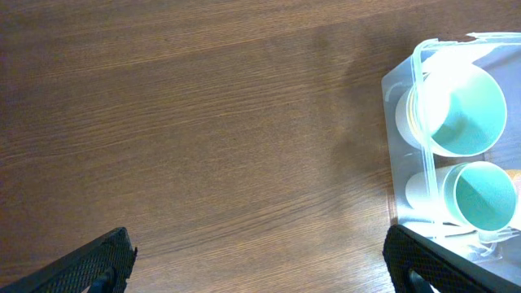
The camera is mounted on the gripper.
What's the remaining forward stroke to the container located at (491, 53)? 29 cm.
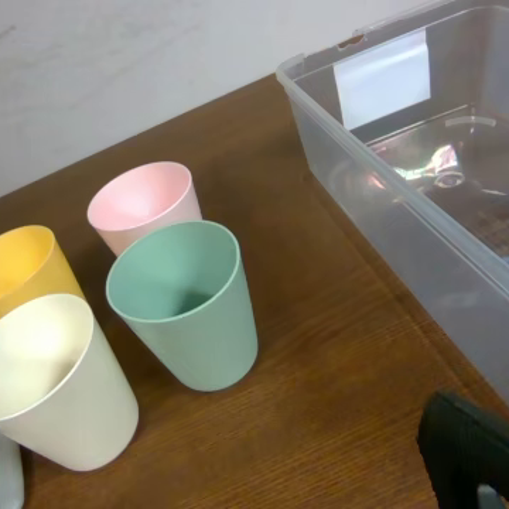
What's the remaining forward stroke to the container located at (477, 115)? 34 cm.
